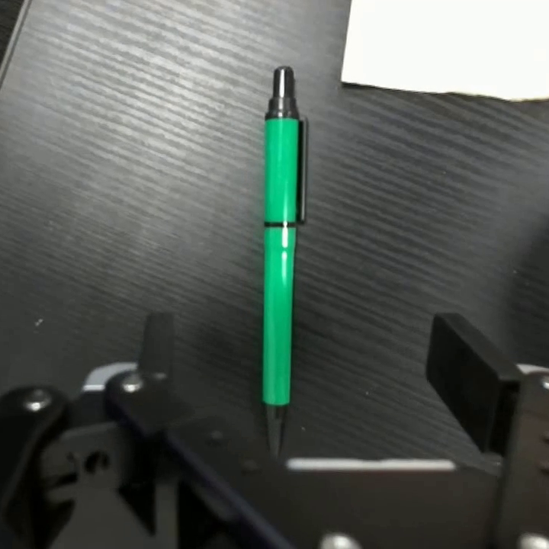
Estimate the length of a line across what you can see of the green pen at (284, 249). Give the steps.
True span ≈ 13.5 cm
Edges: (283, 432), (286, 66)
Span in pixels = √((286 − 283)² + (432 − 66)²) = 366 px
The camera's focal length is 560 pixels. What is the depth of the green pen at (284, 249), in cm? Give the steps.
Distance = focal length × true span ÷ span in pixels = 560 × 13.5 ÷ 366 = 20.7 cm
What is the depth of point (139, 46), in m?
0.204
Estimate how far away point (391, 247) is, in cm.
20.3
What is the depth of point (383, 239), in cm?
20.3
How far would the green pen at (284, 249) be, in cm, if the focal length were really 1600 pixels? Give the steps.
Distance = focal length × true span ÷ span in pixels = 1600 × 13.5 ÷ 366 = 59.0 cm
